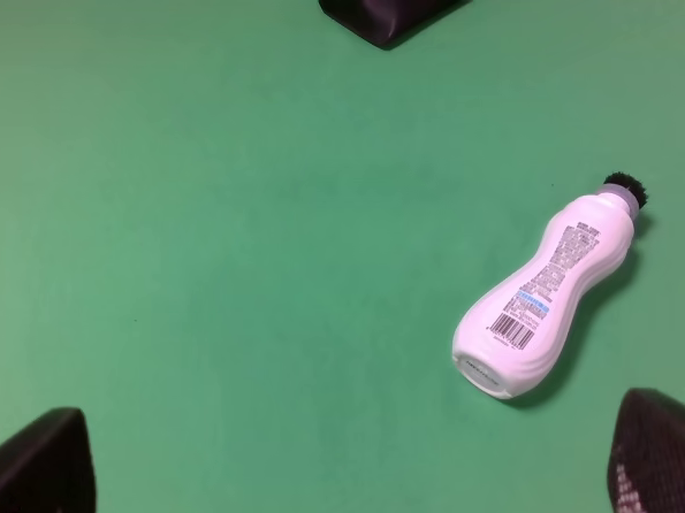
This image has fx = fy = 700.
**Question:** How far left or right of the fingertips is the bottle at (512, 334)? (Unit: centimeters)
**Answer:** Something like 8.9cm right.

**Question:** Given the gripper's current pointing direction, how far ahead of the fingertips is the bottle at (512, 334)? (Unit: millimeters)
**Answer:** Approximately 198mm.

